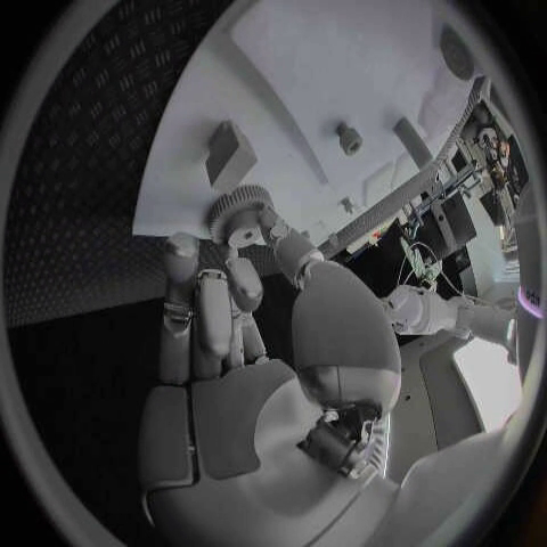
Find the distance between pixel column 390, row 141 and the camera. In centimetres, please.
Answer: roughly 10.3 centimetres
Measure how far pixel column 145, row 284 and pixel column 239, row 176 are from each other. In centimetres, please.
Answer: roughly 16.4 centimetres
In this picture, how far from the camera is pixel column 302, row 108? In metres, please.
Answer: roughly 0.060 metres
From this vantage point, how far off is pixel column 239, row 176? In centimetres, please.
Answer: roughly 6.4 centimetres
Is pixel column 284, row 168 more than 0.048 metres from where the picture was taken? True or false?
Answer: true
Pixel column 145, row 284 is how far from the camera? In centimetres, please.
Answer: roughly 14.8 centimetres
